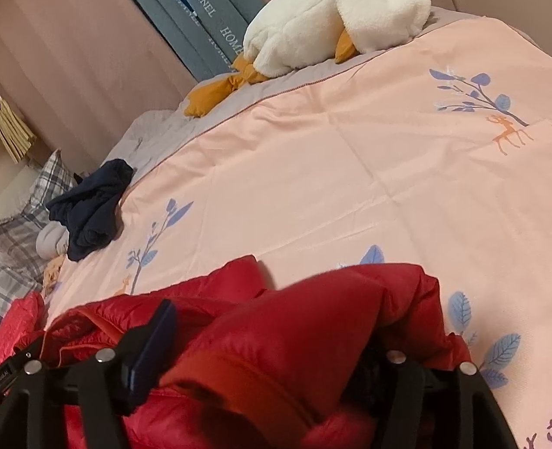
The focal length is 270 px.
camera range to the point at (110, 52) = 0.92 m.
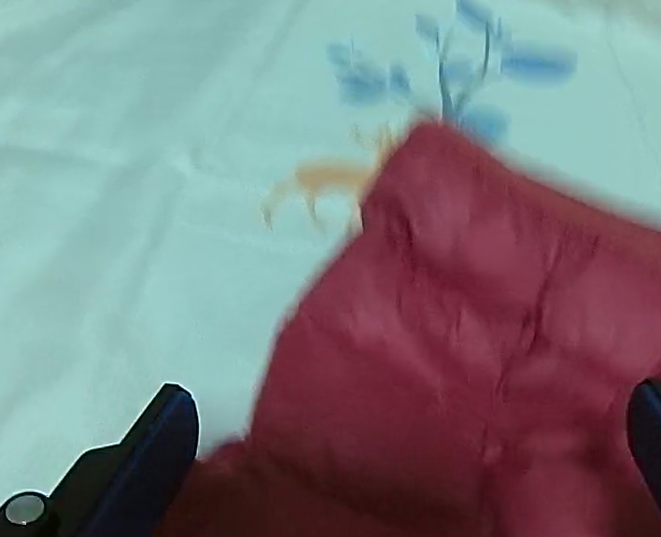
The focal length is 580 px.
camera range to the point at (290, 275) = 0.23 m.
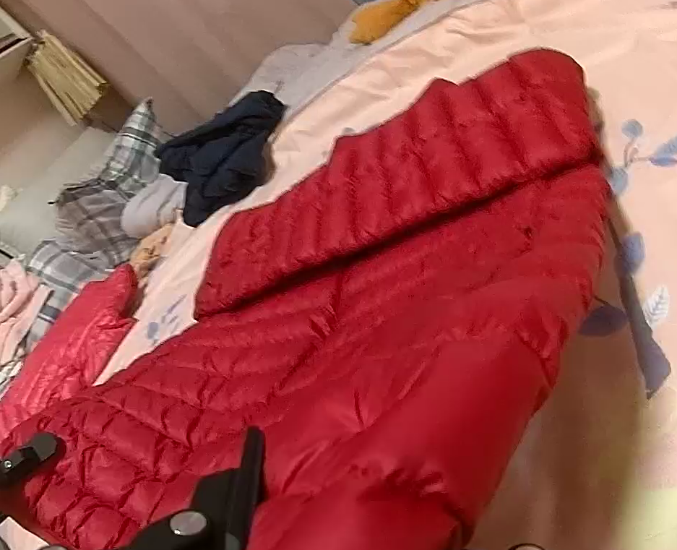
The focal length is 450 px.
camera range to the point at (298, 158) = 0.82 m.
